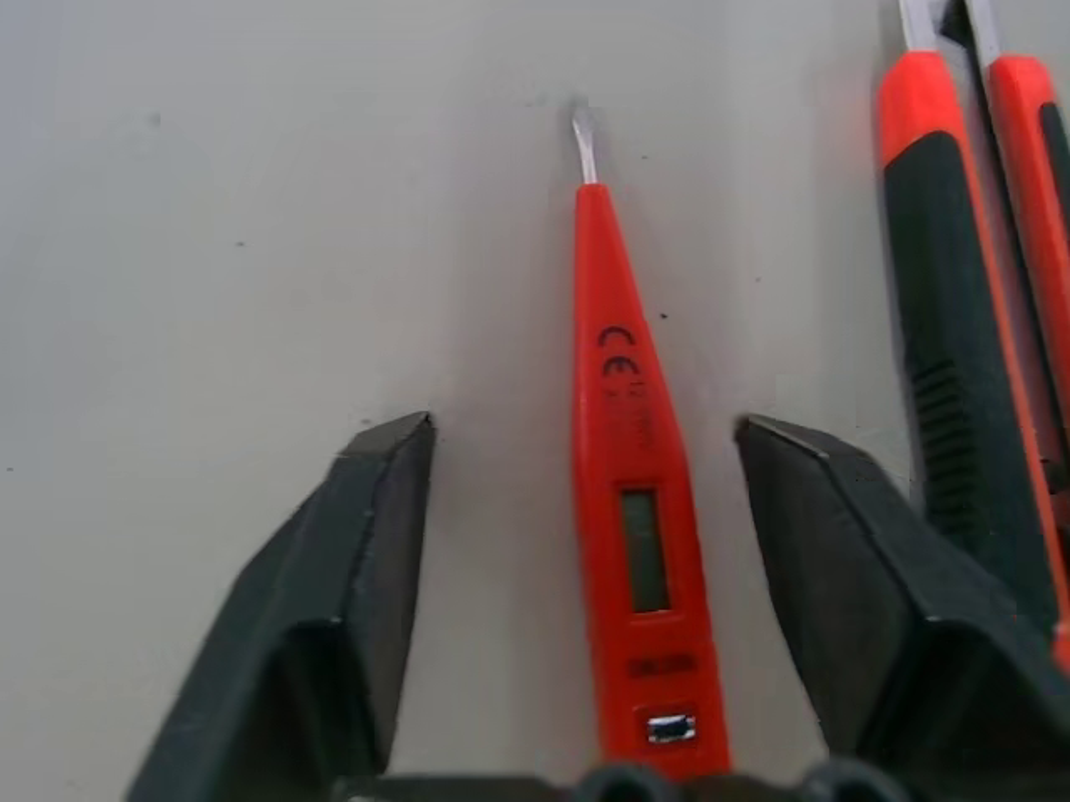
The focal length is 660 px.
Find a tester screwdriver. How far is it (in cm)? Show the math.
Pixel: (634, 502)
Opposite edges: (574, 447), (679, 434)
Apparent size = sqrt((679 - 574)^2 + (447 - 434)^2) = 106 px
Physical size ≈ 1.5 cm
Distance from the camera = focal length * physical size / apparent size = 660 * 1.5 / 106 = 9.3 cm
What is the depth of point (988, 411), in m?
0.096
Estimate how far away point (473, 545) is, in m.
0.098
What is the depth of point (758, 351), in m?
0.109
